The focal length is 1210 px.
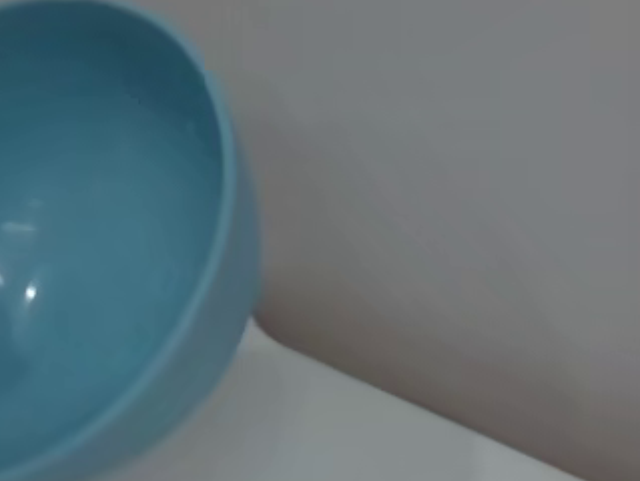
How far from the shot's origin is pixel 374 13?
41.6cm

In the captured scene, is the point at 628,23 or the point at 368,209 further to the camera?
the point at 368,209

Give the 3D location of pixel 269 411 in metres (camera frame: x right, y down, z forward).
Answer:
(-0.020, 0.069, 0.483)

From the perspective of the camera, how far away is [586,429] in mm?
459

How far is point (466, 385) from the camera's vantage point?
1.614 ft

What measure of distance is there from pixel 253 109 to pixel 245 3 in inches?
1.85

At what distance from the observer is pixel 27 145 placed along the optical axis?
396 mm

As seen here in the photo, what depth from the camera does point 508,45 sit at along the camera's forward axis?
38.5 centimetres

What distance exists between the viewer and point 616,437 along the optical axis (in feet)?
1.477

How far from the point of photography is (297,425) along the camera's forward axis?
475 millimetres

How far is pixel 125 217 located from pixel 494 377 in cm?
16.8

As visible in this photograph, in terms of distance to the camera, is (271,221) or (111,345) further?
(271,221)

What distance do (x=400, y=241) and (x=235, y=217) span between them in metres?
0.162

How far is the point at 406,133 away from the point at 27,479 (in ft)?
0.648

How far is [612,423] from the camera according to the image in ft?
1.469

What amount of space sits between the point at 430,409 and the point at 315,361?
0.053m

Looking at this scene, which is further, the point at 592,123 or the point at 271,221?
the point at 271,221

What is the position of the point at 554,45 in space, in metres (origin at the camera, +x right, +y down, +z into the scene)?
(0.072, -0.060, 0.373)

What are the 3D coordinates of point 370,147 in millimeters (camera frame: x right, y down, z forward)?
(19, -35, 453)

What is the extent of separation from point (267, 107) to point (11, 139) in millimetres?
119

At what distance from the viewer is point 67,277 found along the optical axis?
395 mm
